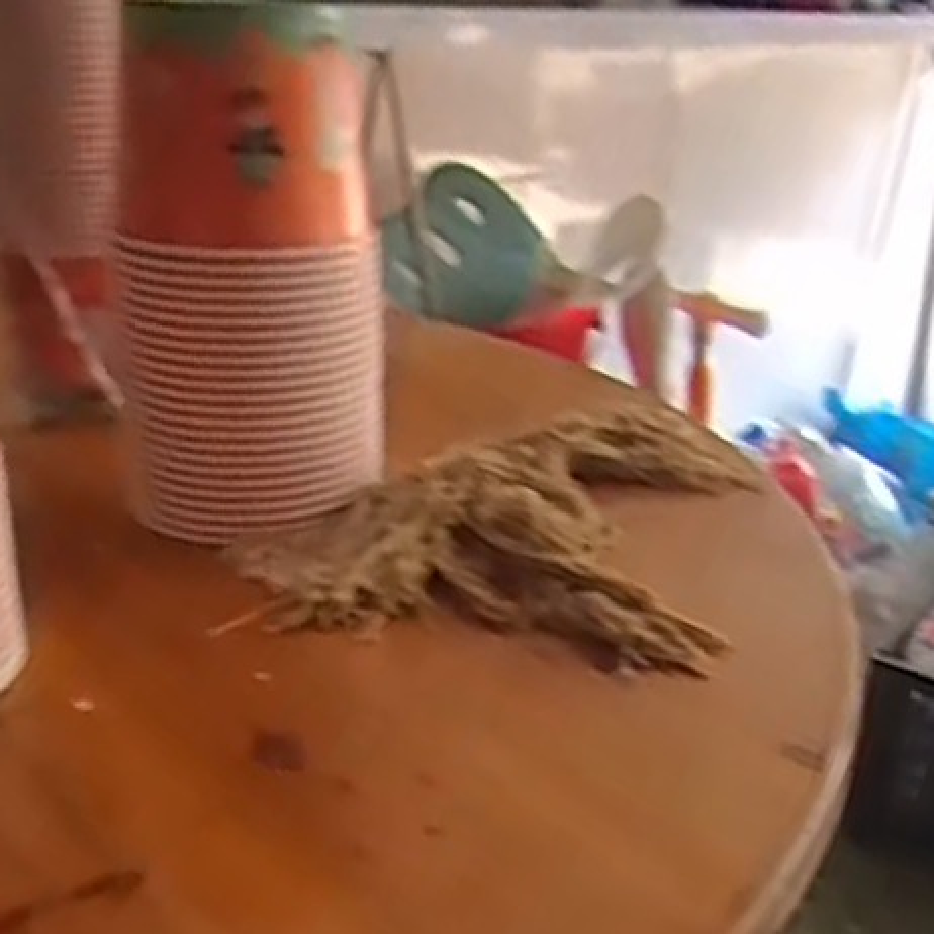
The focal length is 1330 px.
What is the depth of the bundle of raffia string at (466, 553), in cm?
86.4
